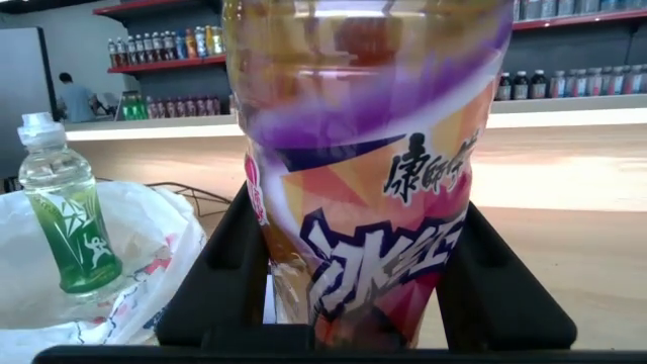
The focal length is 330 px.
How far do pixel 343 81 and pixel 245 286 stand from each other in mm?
49

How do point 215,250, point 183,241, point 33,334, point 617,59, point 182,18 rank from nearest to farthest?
point 215,250 → point 33,334 → point 183,241 → point 617,59 → point 182,18

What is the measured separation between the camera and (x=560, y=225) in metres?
0.483

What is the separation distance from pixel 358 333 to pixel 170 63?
248.4 centimetres

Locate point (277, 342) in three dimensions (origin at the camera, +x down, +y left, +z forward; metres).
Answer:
(0.029, 0.008, 0.061)

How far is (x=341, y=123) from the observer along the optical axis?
0.064 meters

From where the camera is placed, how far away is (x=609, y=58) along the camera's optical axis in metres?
1.754

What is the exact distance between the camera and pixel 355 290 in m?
0.084

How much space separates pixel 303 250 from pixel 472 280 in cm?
4.0

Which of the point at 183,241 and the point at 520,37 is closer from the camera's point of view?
the point at 183,241

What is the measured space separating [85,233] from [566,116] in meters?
0.594

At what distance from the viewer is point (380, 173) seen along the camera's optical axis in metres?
0.069

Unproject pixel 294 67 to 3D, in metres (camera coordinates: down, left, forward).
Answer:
(-0.021, 0.005, 0.062)

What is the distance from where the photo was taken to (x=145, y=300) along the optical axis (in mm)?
343

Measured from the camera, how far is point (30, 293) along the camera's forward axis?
1.407 ft

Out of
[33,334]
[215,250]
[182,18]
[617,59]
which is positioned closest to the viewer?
[215,250]

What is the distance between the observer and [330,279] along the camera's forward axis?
0.083m

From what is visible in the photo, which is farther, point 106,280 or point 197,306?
point 106,280

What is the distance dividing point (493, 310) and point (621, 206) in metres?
0.586

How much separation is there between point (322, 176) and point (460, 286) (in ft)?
0.148

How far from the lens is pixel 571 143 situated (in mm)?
482

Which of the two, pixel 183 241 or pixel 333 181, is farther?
pixel 183 241

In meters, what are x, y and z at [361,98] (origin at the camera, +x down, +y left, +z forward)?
(-0.015, -0.007, 0.061)
